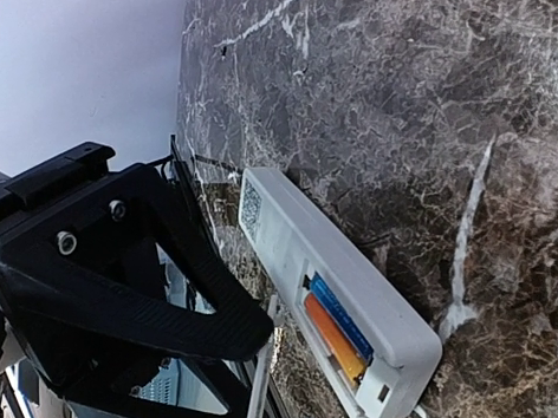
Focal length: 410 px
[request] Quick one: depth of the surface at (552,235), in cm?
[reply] Approximately 7.6 centimetres.
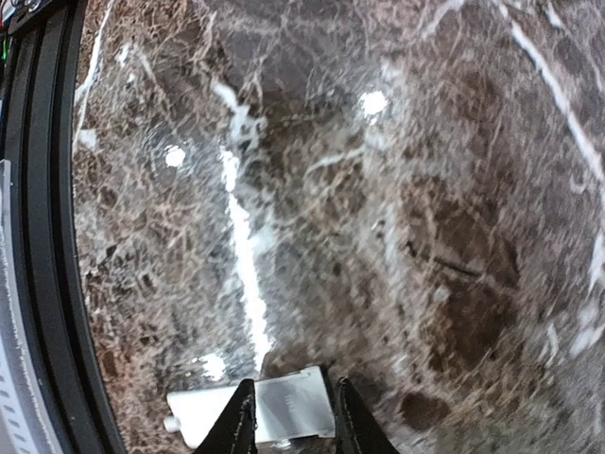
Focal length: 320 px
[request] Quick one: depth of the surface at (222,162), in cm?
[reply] Approximately 10.7 centimetres.
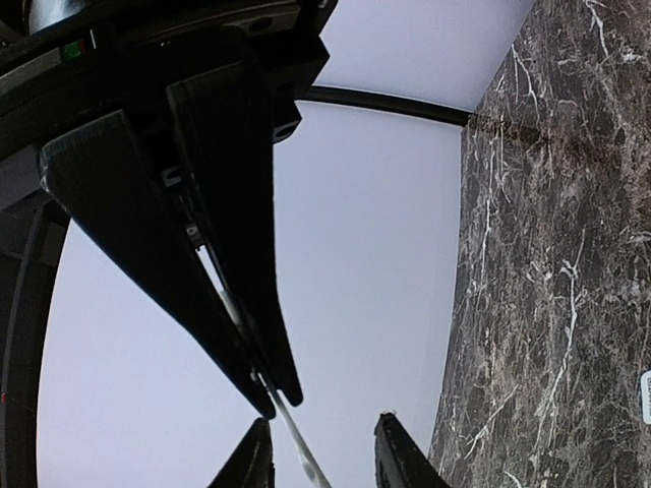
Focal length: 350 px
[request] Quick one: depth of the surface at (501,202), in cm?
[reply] Approximately 47.9 centimetres.
